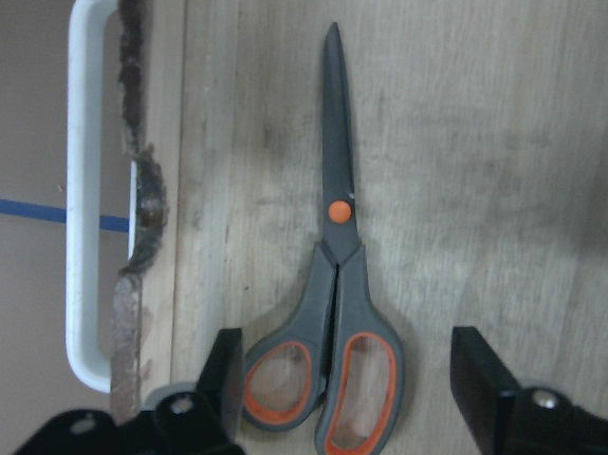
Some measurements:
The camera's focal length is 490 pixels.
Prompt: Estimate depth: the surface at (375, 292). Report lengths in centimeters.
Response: 22.1

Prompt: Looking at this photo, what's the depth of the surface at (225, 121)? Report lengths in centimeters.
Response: 20.8

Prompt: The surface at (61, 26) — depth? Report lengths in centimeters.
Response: 31.7

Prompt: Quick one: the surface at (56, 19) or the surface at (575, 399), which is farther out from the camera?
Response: surface at (56, 19)

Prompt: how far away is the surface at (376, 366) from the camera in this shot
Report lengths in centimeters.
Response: 22.5

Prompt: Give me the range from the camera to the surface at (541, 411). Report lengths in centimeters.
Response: 10.2

